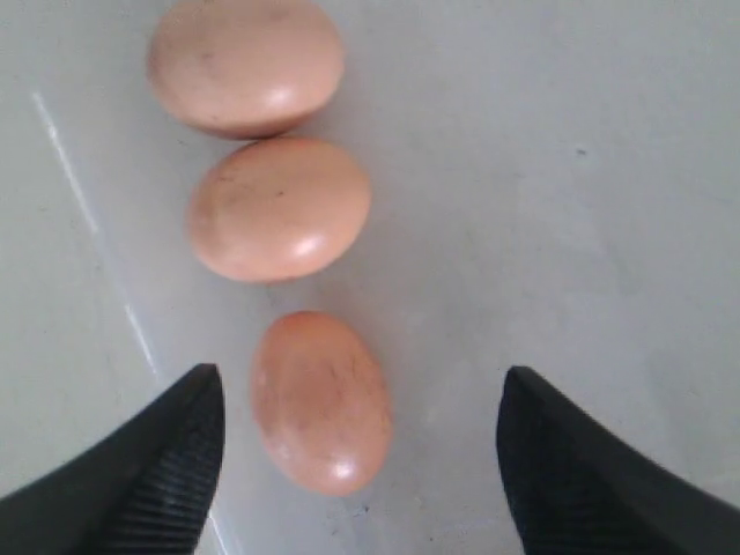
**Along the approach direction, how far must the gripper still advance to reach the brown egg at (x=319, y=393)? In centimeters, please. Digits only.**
4.0

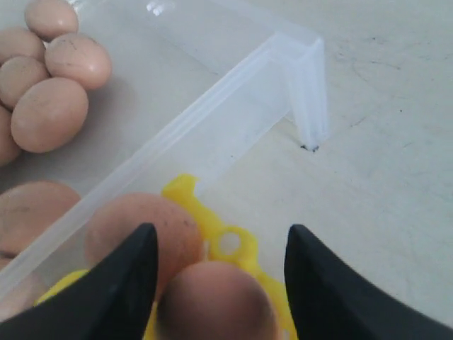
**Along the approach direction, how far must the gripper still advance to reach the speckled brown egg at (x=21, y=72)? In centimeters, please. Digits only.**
17.2

